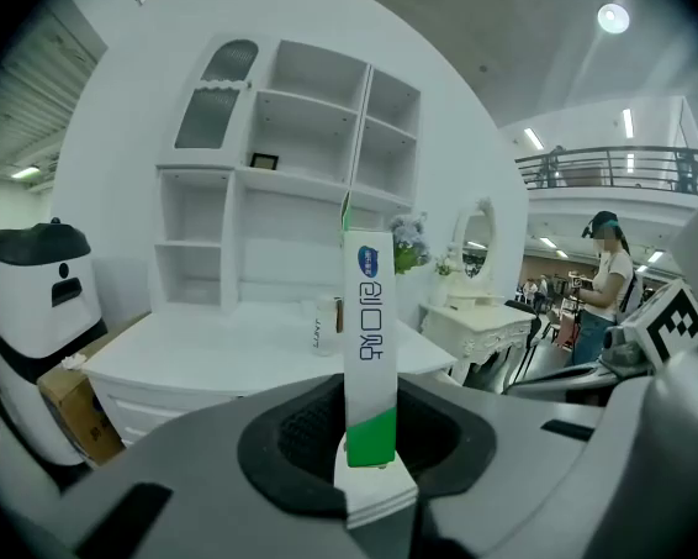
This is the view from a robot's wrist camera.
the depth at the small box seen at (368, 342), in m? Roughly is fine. Maybe 0.09 m.
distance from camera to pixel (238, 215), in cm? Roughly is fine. Its depth is about 66 cm.
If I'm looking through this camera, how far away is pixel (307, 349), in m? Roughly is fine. 0.49 m or so.
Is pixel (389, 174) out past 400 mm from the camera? yep
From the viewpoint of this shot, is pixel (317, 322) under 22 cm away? nope
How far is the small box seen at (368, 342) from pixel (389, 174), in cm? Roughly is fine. I'd say 103 cm.
